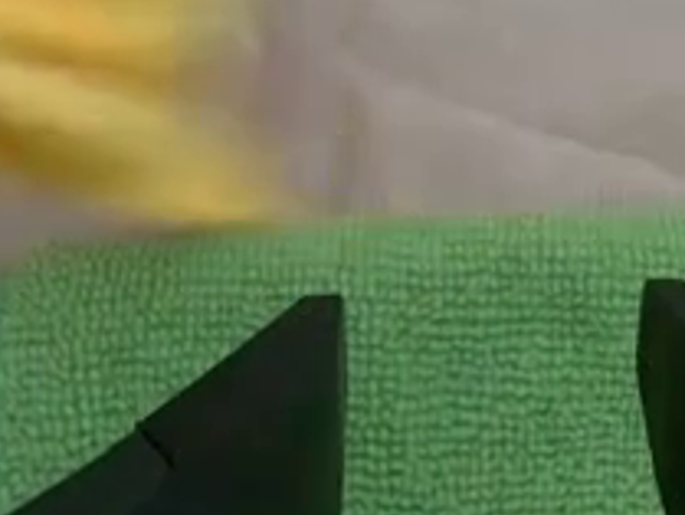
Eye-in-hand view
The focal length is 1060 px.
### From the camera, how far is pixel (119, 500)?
Roughly 6.5cm.

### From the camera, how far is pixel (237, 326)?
Roughly 18.0cm.

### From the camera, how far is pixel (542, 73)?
Roughly 20.0cm.

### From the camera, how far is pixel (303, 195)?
Roughly 19.8cm.

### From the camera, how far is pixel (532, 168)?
Roughly 19.6cm.

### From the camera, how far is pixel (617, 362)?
Roughly 17.8cm.

